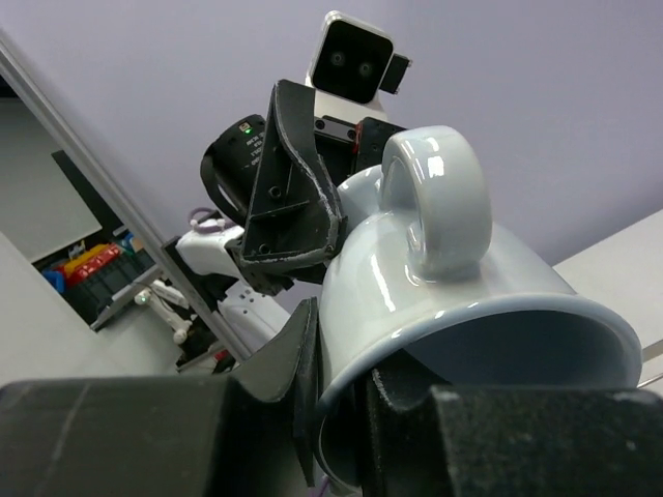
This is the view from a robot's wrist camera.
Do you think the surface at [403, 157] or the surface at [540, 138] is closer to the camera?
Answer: surface at [403, 157]
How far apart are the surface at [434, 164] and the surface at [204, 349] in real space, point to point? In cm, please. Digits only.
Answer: 163.6
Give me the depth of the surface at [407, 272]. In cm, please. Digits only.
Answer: 10.1
